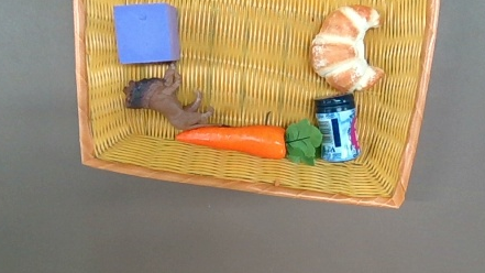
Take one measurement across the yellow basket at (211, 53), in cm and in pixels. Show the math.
True size ≈ 39.2 cm
Endpoints: (75, 37), (428, 79)
Apparent size = √((428 − 75)² + (79 − 37)²) = 355 px
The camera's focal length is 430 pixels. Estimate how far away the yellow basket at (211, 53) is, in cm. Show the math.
Depth = focal length × true size / apparent size = 430 × 39.2 / 355 = 47.5 cm
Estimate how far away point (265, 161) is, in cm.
54.0
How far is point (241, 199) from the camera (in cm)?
57.6
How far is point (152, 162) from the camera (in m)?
0.53
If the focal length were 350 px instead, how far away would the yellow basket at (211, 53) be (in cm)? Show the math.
Depth = focal length × true size / apparent size = 350 × 39.2 / 355 = 38.6 cm
